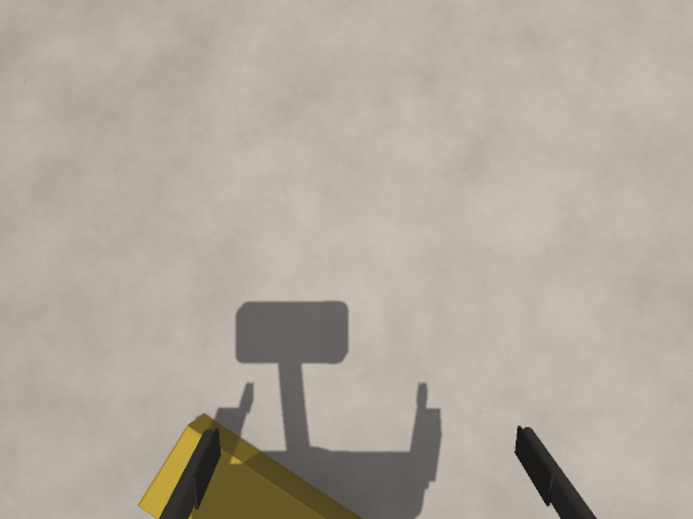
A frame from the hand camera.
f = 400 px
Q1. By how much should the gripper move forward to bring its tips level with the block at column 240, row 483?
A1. roughly 3.0 in

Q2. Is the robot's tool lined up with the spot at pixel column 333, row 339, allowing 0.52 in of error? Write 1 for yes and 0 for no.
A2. 0

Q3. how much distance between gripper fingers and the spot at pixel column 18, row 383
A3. roughly 10.7 in

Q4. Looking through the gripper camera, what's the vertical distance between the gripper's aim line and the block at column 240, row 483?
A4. down by 3.5 in

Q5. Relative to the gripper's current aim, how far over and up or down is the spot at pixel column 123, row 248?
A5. left by 6.4 in, up by 1.4 in

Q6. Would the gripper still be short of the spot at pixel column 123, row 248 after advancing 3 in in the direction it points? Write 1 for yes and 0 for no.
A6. 1

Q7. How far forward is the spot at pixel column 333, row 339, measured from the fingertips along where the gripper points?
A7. roughly 5.0 in

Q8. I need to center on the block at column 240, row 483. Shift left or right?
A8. left

